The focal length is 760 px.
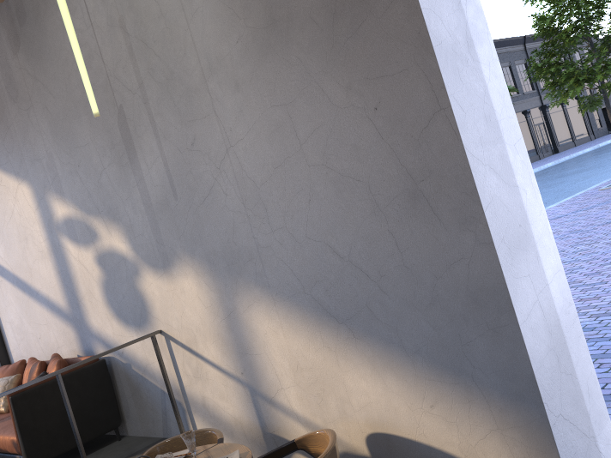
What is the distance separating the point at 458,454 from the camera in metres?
3.89

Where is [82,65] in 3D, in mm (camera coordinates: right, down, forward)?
(-1342, -985, 4532)

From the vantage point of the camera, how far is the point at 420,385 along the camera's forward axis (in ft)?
13.0

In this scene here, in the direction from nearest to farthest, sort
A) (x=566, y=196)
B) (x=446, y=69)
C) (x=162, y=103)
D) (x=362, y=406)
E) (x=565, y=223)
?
(x=446, y=69)
(x=362, y=406)
(x=162, y=103)
(x=565, y=223)
(x=566, y=196)

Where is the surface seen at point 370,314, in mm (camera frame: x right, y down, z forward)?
(345, 454, 4081)

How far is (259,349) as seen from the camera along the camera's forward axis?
4.85m

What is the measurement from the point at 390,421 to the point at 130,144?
264 centimetres

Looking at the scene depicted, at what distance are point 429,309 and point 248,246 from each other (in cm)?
134

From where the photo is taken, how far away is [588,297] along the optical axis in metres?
8.89

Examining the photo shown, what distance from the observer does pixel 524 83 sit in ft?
161

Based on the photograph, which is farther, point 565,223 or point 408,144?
point 565,223

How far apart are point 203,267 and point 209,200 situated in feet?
1.63

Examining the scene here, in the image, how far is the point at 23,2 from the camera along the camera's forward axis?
593 centimetres

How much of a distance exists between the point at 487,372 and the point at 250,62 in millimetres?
2094

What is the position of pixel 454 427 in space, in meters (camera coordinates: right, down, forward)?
(0.74, 0.99, 3.86)

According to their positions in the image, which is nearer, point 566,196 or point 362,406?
point 362,406

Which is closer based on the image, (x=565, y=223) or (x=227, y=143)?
(x=227, y=143)

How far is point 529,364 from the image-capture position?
3.45m

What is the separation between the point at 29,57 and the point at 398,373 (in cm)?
402

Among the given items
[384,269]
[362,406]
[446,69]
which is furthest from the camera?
[362,406]

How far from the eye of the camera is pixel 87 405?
6.15m

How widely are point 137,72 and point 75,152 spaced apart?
1192mm

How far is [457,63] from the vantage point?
350 cm
